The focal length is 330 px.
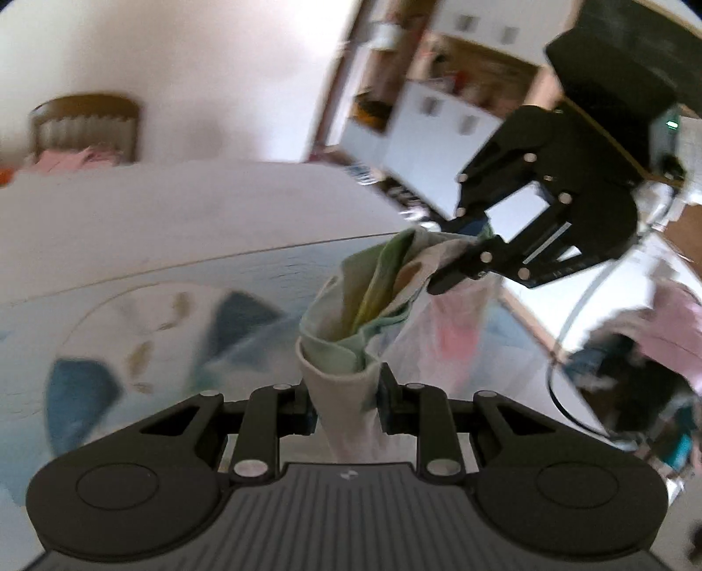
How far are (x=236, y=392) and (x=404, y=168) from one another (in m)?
2.433

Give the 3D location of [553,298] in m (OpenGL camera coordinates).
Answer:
(1.273, -0.033, -1.748)

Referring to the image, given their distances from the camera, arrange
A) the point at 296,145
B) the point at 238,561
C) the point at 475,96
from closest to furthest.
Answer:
1. the point at 238,561
2. the point at 296,145
3. the point at 475,96

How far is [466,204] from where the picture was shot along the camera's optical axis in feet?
0.662

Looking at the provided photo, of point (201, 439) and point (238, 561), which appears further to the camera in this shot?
point (201, 439)

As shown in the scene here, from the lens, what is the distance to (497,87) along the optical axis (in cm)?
181.0

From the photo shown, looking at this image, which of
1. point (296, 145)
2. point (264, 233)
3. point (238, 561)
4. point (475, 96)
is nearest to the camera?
point (238, 561)

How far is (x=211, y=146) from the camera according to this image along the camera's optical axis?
1.072m

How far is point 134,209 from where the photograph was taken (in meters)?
0.363

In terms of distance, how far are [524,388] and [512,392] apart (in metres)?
0.026

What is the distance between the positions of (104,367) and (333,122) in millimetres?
3128

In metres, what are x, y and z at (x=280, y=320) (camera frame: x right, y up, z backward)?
(-0.065, -0.027, -0.313)

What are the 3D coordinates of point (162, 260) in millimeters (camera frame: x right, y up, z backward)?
(-202, 36, -318)

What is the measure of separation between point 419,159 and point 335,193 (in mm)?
1942

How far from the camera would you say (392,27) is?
6.953ft

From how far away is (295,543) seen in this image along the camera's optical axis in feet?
0.131

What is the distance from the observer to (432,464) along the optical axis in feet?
0.200

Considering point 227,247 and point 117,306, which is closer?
point 117,306

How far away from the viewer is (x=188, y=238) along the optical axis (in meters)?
0.358

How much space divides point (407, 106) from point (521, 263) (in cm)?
249.8

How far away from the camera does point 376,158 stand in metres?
2.613

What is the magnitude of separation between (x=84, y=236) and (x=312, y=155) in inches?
107.00

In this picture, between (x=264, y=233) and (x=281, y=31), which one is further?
(x=281, y=31)
